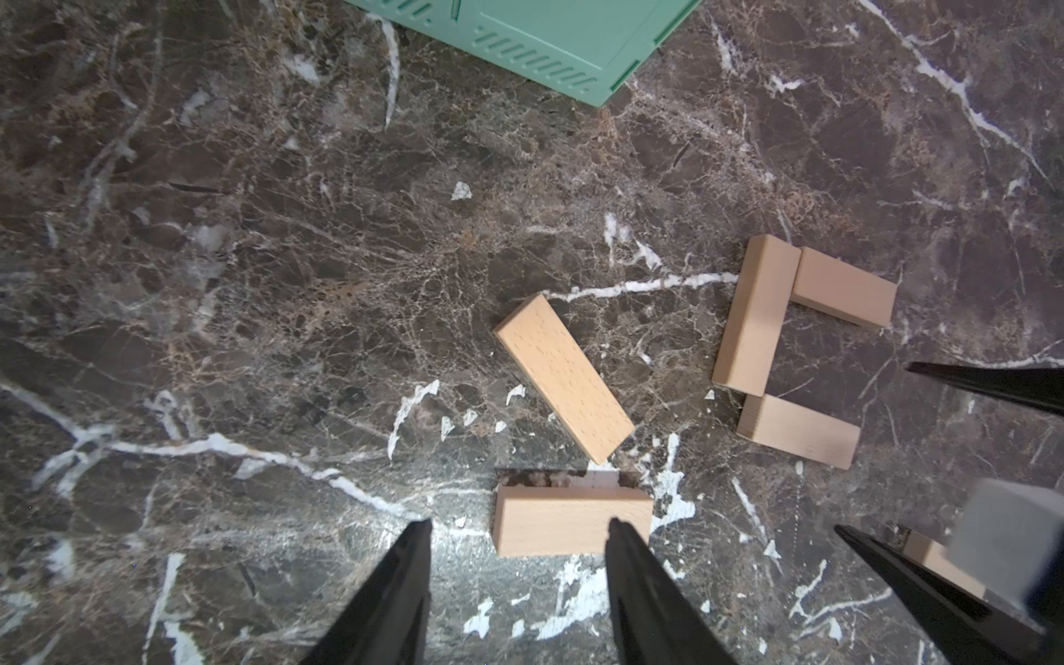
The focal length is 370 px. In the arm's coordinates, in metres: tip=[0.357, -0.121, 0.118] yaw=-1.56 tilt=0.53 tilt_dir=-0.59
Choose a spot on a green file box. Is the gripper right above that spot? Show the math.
Green file box: at (535, 45)
Spot straight below the gripper: (457, 427)
Error right in the image: about 0.032 m
Error up in the image: about 0.170 m
Image right, in the arm's axes = (cos(yaw), sin(yaw)) = (cos(-1.56), sin(-1.56)) = (0.011, -1.000)
Image up, in the arm's axes = (-sin(yaw), cos(yaw)) = (1.000, 0.011)
Move = error right * image right + error up * image up = 0.032 * (0.011, -1.000) + 0.170 * (1.000, 0.011) = (0.170, -0.030) m
Goal = tip + move = (0.357, -0.121) + (0.170, -0.030) = (0.527, -0.151) m
Length of the move = sqrt(0.170^2 + (-0.030)^2) = 0.173 m
Lined up (within 0.02 m)? 0.173 >= 0.02, so no
